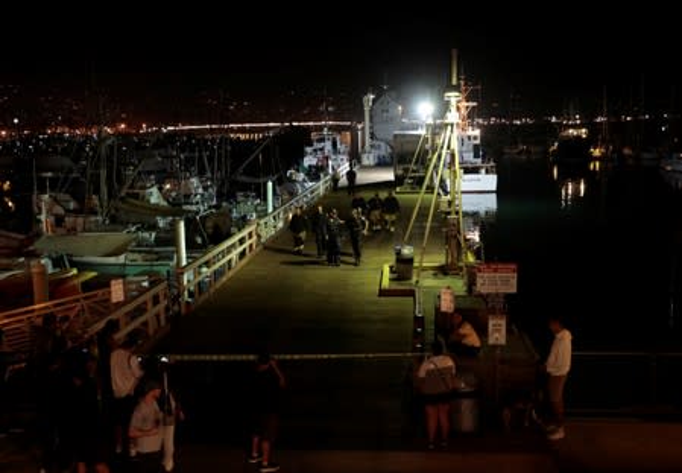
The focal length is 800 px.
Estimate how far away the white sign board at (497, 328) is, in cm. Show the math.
Edge pixels: (497, 314), (497, 346)
True span ≈ 40.8 cm
Apparent span = 346 - 314 = 32 px
Depth = focal length * true span / apparent span = 800 * 40.8 / 32 = 1020.0 cm
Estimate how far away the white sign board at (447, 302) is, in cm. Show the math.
Edge pixels: (447, 287), (447, 313)
True span ≈ 38.8 cm
Apparent span = 313 - 287 = 26 px
Depth = focal length * true span / apparent span = 800 * 38.8 / 26 = 1193.8 cm
